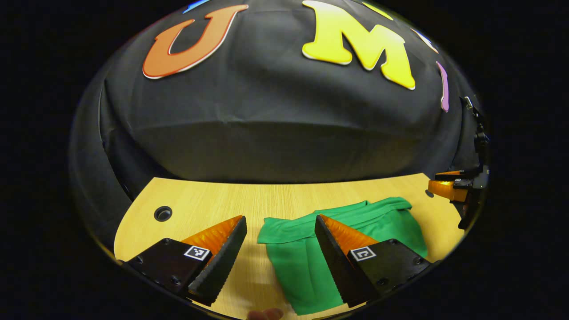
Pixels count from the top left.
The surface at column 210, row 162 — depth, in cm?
30.2cm

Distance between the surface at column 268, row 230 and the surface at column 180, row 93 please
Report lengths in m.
0.361m

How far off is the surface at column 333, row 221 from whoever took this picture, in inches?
4.9in

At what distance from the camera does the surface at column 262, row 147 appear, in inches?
11.4in

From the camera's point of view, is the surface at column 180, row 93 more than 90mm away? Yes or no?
yes

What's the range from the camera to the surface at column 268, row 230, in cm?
22.7cm

